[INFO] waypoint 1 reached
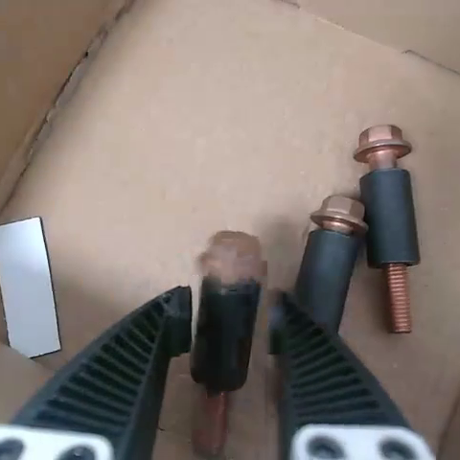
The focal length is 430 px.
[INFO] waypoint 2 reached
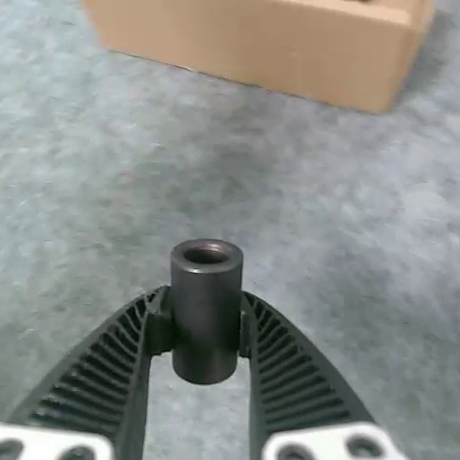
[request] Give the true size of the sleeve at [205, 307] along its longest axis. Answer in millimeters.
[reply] 41 millimetres
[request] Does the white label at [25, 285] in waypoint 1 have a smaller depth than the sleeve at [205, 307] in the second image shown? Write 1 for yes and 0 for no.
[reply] 0
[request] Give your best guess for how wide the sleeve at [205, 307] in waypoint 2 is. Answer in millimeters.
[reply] 19 millimetres
